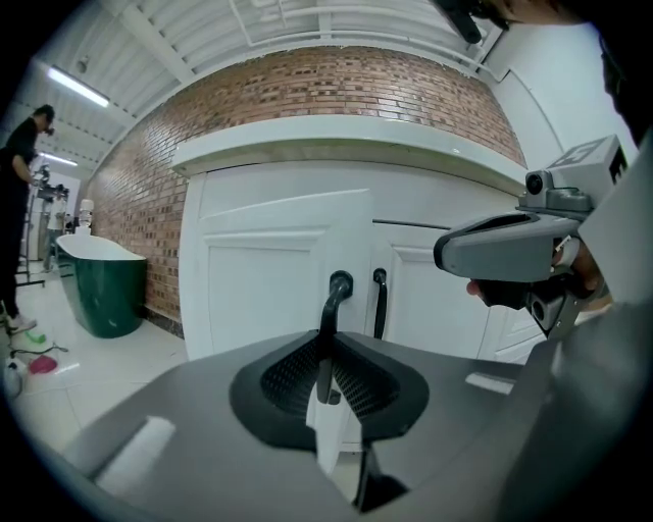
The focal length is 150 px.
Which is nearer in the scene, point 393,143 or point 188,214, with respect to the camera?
point 393,143

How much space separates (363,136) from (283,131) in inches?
4.23

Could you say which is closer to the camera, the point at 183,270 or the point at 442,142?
the point at 442,142

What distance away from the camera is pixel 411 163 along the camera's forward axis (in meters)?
0.192

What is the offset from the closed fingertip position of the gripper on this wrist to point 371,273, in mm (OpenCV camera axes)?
(54, -32, 97)

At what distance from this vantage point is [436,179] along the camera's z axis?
0.644ft

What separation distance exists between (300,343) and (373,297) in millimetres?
141

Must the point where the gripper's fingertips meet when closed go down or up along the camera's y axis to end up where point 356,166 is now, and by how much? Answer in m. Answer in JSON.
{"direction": "up", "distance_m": 0.190}

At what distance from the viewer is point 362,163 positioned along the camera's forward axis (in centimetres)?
20.6

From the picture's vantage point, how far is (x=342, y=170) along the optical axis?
0.209m

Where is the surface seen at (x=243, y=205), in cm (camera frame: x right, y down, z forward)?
(-13.4, -8.5, 22.2)

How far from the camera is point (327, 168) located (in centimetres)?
21.1

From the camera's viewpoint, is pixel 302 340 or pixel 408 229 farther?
pixel 408 229

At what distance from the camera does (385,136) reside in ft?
0.528

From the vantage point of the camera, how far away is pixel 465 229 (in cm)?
9.1

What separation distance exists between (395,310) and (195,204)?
0.388 meters

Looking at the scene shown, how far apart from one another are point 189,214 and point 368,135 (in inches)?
13.01

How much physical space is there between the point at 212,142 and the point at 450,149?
0.359m

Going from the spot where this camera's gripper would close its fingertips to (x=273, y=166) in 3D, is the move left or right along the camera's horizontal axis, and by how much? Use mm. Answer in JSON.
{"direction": "left", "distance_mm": 92}

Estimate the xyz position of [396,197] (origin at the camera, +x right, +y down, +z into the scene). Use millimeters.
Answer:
(100, -89, 204)

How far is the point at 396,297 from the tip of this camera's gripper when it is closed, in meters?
0.131

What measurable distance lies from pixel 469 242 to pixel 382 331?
0.160m

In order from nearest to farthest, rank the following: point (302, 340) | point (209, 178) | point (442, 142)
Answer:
point (302, 340)
point (442, 142)
point (209, 178)

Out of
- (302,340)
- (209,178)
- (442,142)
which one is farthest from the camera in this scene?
(209,178)

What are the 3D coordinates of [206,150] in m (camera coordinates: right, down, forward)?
(-0.193, -0.174, 0.179)

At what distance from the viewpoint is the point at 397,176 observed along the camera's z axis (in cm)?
20.2

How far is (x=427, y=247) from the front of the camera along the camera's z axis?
0.656ft
